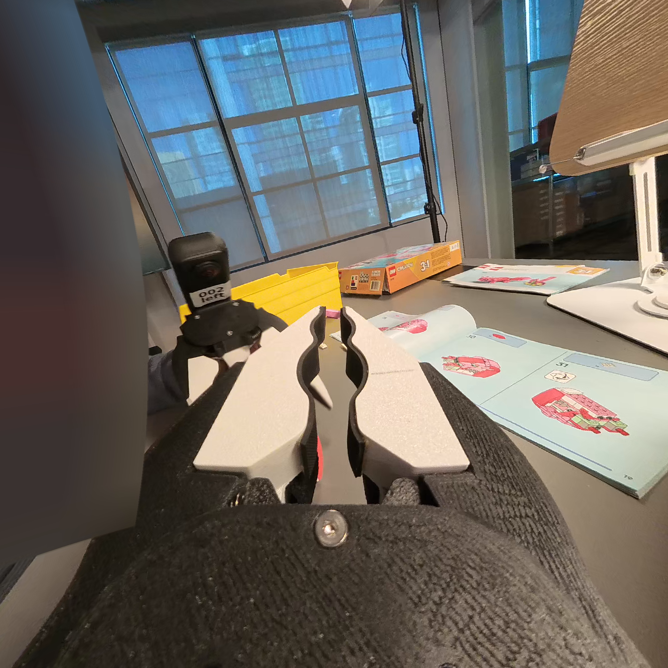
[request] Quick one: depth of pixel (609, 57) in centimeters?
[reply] 29.4 centimetres
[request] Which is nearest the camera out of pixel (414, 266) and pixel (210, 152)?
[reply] pixel (414, 266)
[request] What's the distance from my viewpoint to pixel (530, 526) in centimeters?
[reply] 5.4 centimetres
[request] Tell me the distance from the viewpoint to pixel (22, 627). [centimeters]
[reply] 15.9 centimetres
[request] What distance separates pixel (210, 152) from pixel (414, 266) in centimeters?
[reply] 308.8 centimetres
